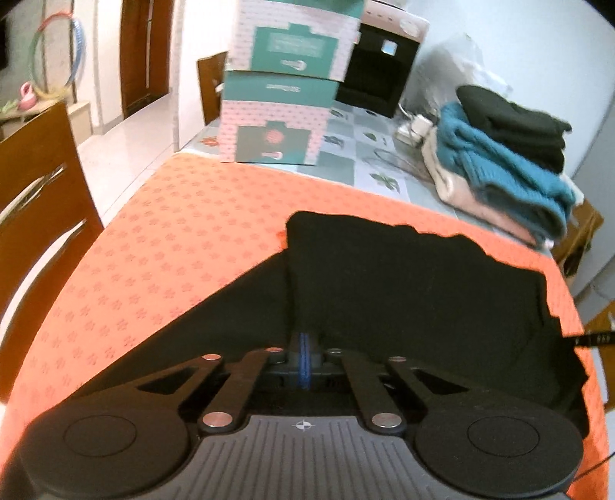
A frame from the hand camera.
Prompt: Please give distance of the orange flower-patterned tablecloth seen at x=185, y=231 from the flat black garment seen at x=404, y=292. [m] Answer in JSON.
Response: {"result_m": 0.251}

Prompt: Depth reading at the flat black garment seen at x=404, y=292 (m)? Answer in JSON.
Response: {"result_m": 0.289}

Prompt: At what distance from the camera does the orange flower-patterned tablecloth seen at x=185, y=231 appear (m)? Answer in JSON.
Response: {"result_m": 0.308}

Prompt: From this vantage point, how far off is the spot at x=125, y=244 (m)? Answer in JSON.
Response: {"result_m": 0.277}

Prompt: Which would the camera see as farther away: the spot at x=248, y=308 or the spot at x=375, y=251? Answer in JSON.
Response: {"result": "spot at x=375, y=251"}

Prompt: Is the camera closer to the spot at x=127, y=128 than to the spot at x=198, y=114? Answer in JSON.
Response: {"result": false}

Prompt: Q: distance between the spot at x=248, y=308 and the spot at x=376, y=143 (m)? Answer in JSON.
Response: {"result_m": 0.515}

Prompt: Of the spot at x=376, y=143 and the spot at x=216, y=402, which lies nearer to the camera? Answer in JSON.
Response: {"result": "spot at x=216, y=402"}

